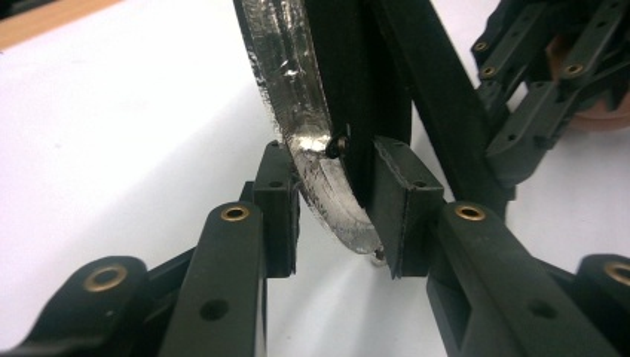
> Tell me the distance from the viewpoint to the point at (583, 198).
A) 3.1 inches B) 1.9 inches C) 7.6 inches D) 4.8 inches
C) 7.6 inches
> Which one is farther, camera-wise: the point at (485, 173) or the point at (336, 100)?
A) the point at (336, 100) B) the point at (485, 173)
B) the point at (485, 173)
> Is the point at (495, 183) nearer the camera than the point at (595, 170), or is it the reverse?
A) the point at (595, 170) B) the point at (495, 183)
B) the point at (495, 183)
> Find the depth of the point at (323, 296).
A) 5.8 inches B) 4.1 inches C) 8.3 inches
A) 5.8 inches
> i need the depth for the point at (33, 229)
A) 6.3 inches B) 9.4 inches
A) 6.3 inches
